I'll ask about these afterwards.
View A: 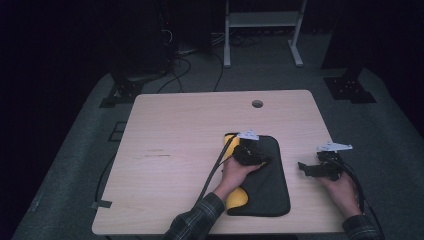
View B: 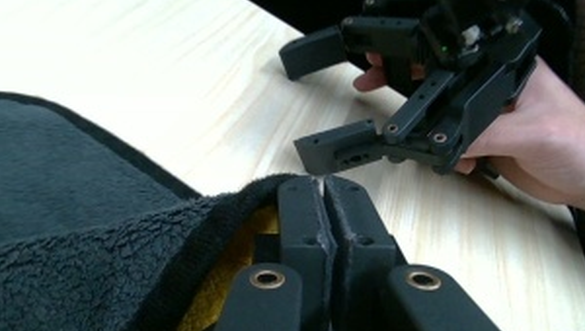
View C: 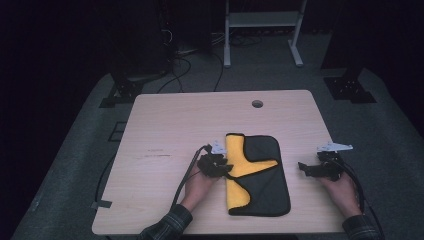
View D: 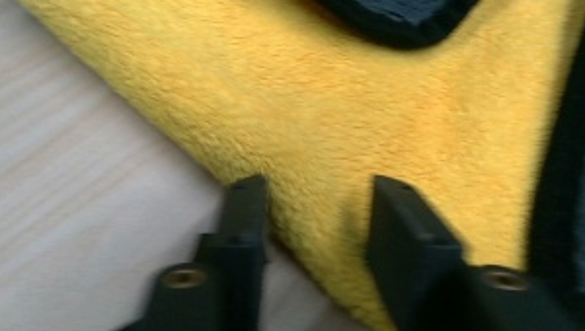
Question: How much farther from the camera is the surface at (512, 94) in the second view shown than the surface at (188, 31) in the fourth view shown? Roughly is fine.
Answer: 3 inches

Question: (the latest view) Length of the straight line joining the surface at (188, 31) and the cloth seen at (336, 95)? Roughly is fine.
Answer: 2 inches

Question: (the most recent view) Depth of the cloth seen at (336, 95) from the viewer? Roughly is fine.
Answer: 5 inches

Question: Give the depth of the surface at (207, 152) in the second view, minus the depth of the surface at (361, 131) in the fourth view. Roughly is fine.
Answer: 3 inches

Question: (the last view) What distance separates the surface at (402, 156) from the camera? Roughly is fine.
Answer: 4 inches

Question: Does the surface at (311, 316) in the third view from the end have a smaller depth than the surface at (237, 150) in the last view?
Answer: yes

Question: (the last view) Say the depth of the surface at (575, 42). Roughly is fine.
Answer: 6 inches

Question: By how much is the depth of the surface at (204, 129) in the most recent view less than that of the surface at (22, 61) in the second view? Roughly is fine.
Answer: 3 inches

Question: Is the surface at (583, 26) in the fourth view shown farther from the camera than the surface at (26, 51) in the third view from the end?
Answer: no

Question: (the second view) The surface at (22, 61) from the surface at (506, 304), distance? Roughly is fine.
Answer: 11 inches

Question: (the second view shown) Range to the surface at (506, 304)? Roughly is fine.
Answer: 9 inches

